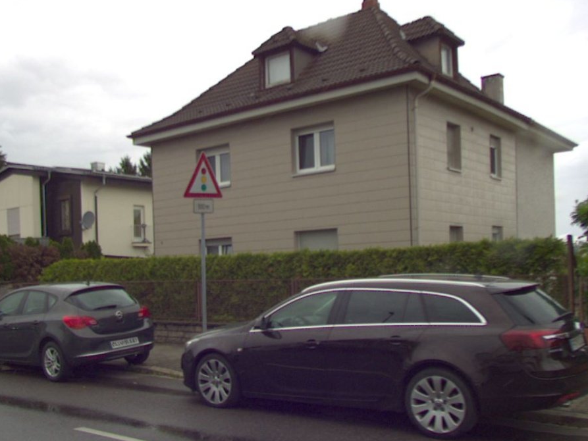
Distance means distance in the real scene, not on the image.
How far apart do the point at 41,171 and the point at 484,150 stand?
22.5 m

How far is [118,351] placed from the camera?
9.75 m

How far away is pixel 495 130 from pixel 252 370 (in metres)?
16.9

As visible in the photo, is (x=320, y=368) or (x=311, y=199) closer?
(x=320, y=368)

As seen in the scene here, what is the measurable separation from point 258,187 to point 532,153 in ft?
38.4

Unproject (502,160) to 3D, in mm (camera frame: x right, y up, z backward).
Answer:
(6734, 1847, -22444)

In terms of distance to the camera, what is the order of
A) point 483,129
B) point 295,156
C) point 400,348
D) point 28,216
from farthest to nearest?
point 28,216 > point 483,129 > point 295,156 > point 400,348

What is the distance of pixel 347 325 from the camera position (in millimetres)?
6738

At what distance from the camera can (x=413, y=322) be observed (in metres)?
6.44

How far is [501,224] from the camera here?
22.1 metres

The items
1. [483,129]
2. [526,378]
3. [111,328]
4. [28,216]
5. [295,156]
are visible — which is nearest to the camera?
[526,378]

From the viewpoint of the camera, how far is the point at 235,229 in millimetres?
20192

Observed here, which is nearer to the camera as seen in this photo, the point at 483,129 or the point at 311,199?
the point at 311,199

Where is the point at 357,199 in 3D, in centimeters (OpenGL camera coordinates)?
(165, 51, -1775)

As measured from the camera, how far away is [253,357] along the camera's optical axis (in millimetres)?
7295

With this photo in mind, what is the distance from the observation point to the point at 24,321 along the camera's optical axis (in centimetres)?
1023

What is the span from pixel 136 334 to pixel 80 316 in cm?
98

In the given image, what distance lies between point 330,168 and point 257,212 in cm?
264

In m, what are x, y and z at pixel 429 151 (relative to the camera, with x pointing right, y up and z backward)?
(3.53, 1.75, -17.96)

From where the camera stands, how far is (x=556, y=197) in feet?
91.6

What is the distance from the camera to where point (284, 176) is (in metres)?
19.2

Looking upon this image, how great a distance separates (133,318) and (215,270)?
3.41 m

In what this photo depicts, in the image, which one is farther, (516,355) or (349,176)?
(349,176)
